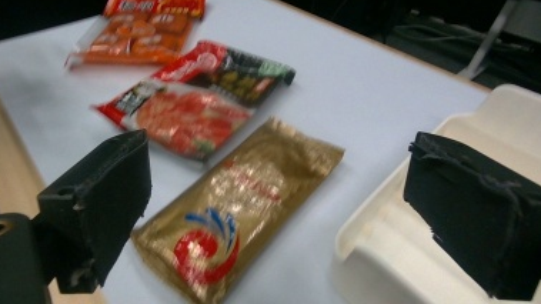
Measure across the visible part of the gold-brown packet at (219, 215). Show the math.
Physical size ≈ 19.3 cm
Edges: (165, 280), (294, 128)
Size in pixels = √((294 − 165)² + (280 − 128)²) = 199 px
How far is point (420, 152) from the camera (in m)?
0.079
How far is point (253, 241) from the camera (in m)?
0.244
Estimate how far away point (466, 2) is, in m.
1.848
